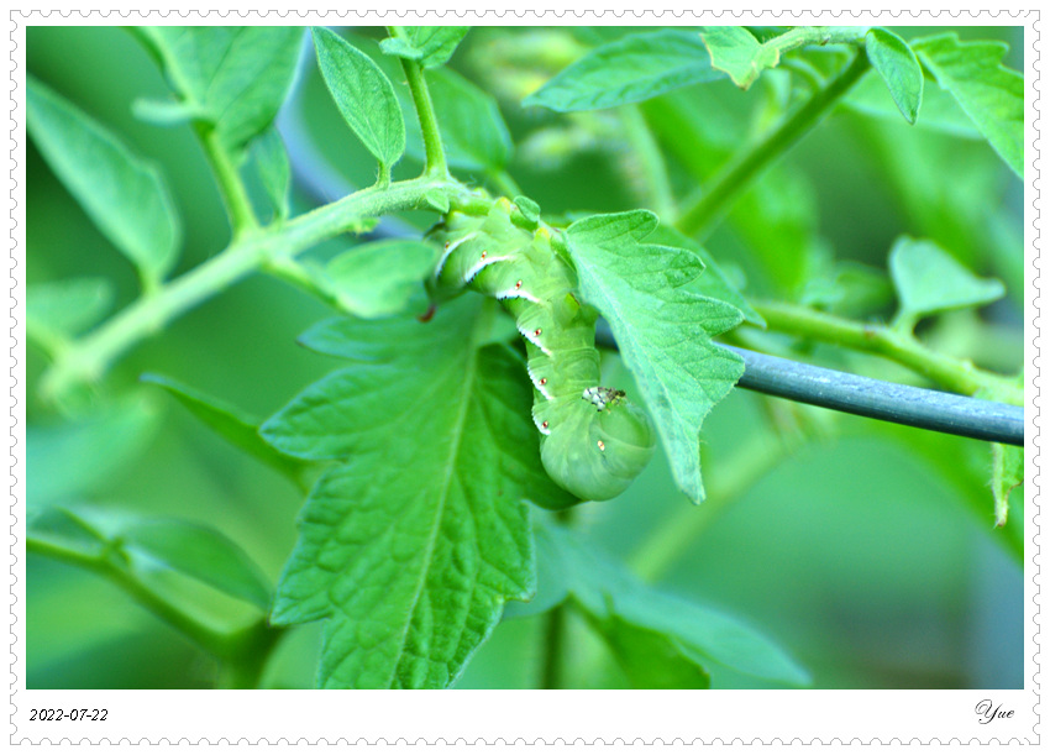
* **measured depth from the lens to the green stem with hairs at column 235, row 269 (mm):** 154
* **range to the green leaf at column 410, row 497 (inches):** 7
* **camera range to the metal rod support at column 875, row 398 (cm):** 15
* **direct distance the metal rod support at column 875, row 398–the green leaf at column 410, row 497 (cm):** 7
